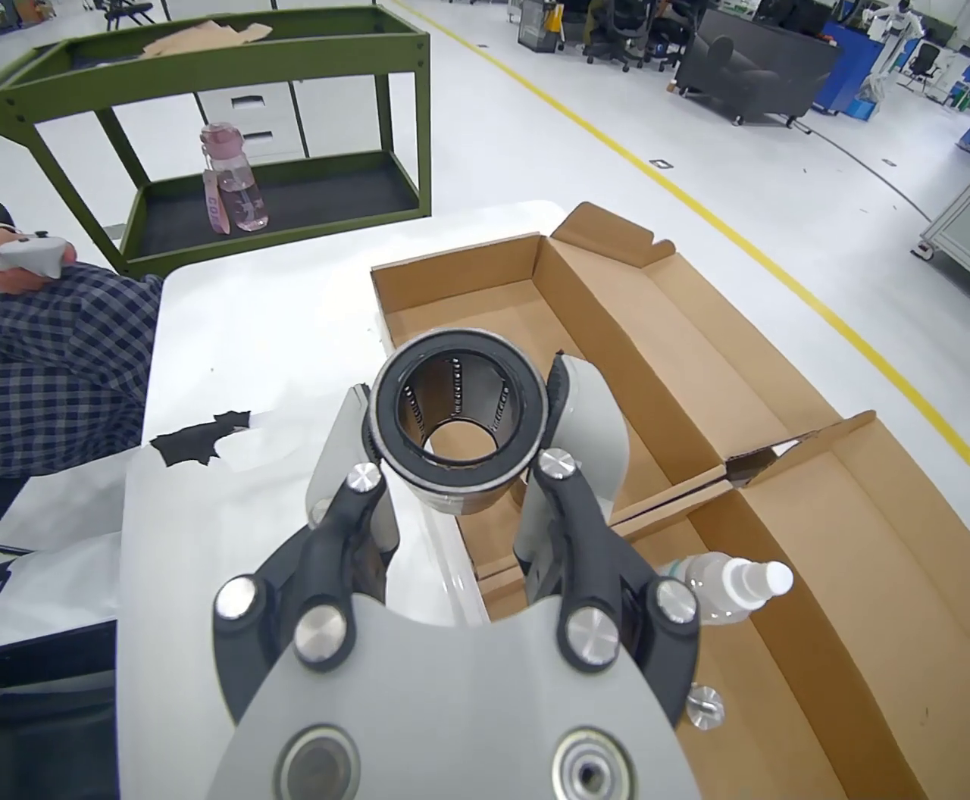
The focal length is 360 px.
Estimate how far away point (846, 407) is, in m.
1.184
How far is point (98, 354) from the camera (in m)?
0.440
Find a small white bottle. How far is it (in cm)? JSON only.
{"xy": [723, 577], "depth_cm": 18.7}
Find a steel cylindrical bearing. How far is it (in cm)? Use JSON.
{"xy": [458, 433], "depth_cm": 35.8}
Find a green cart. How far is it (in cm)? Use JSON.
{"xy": [242, 75], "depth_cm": 53.9}
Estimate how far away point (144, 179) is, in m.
0.875
